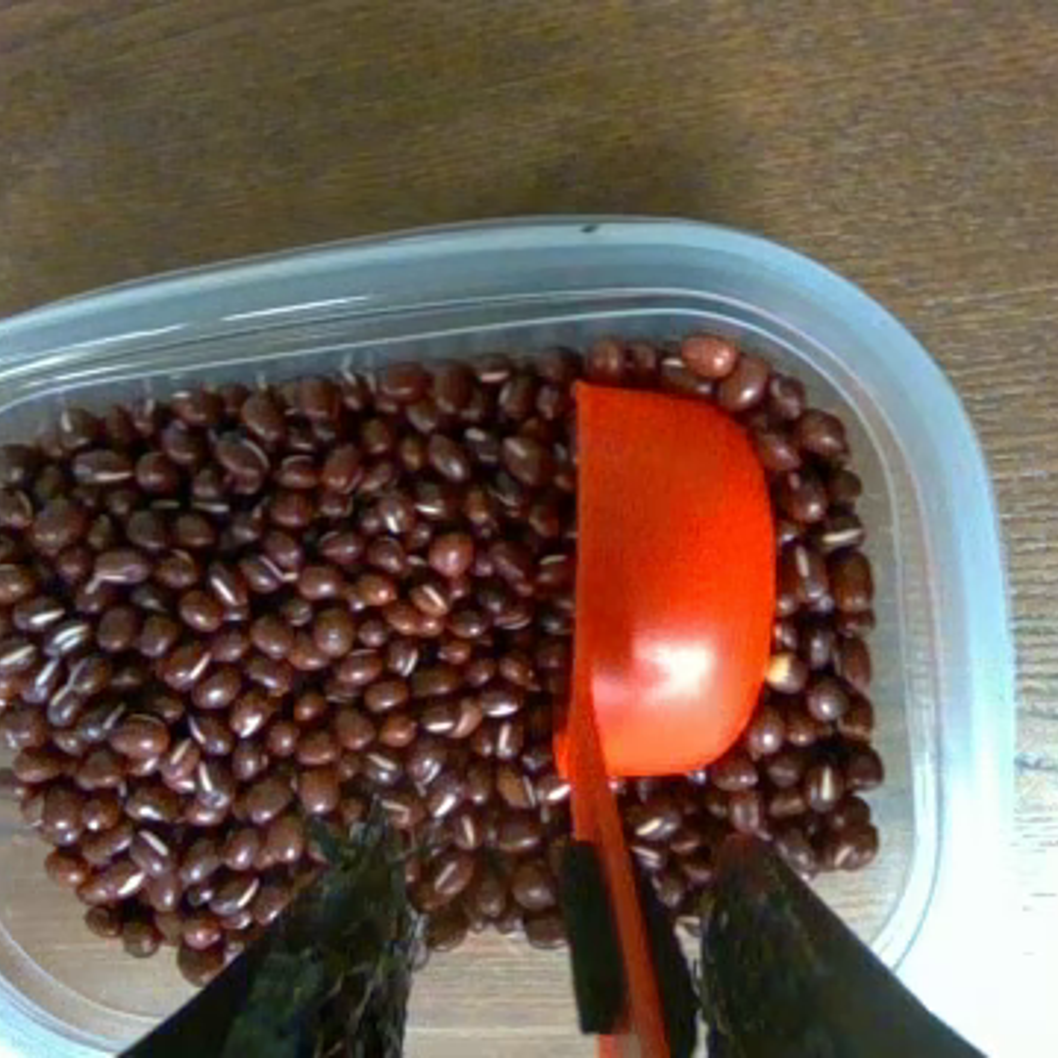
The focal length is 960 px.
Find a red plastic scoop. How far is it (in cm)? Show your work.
Location: (671, 480)
Edge pixels: (569, 718), (745, 725)
Size in pixels = sqrt((745 - 569)**2 + (725 - 718)**2) = 176 px
Physical size ~ 2.6 cm
Distance from the camera = focal length * physical size / size in pixels = 960 * 2.6 / 176 = 14.2 cm
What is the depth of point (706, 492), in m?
0.135
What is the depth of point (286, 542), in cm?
15.1
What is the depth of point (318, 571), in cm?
15.0
